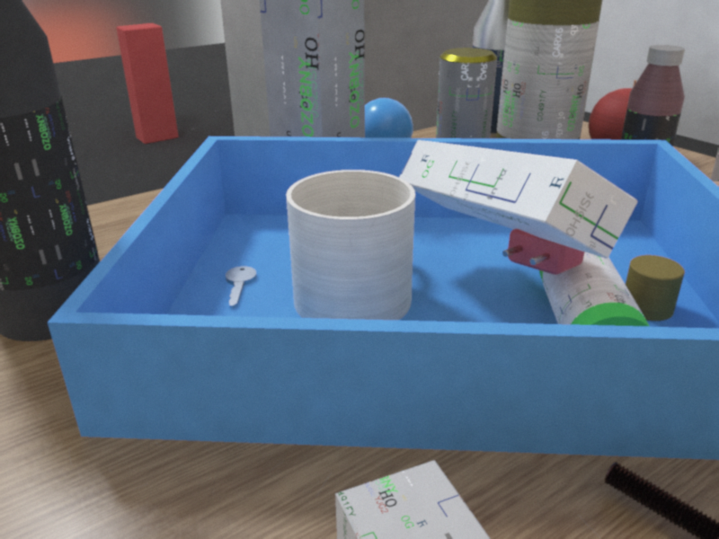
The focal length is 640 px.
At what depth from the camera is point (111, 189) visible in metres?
2.319

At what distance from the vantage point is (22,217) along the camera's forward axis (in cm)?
39.0

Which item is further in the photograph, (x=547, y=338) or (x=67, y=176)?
(x=67, y=176)

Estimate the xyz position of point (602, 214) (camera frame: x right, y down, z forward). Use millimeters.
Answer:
(127, -29, 335)

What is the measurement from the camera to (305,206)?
0.455 m

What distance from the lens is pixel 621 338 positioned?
0.299 m

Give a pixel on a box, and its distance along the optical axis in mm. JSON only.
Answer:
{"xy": [523, 193], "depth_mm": 347}

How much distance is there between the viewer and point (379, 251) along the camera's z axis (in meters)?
0.405

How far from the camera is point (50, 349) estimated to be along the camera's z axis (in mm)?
422

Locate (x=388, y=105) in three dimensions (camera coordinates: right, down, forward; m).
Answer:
(0.032, -0.181, 0.706)

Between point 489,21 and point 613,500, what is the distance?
0.571 meters

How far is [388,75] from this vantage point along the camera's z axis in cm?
164.6

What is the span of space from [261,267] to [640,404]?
299 millimetres

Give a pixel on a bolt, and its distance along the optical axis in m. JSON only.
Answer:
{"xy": [662, 502], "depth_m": 0.290}

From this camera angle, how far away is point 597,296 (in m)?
0.379

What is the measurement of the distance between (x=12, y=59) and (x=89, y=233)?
0.401ft

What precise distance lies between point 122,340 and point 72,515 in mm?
85

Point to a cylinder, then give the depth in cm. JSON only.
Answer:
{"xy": [655, 285], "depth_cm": 42.5}

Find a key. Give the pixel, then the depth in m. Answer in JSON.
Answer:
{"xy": [238, 281], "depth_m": 0.485}

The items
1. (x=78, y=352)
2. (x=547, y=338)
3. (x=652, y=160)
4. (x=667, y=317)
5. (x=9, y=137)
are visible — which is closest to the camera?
(x=547, y=338)

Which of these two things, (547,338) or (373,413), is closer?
(547,338)
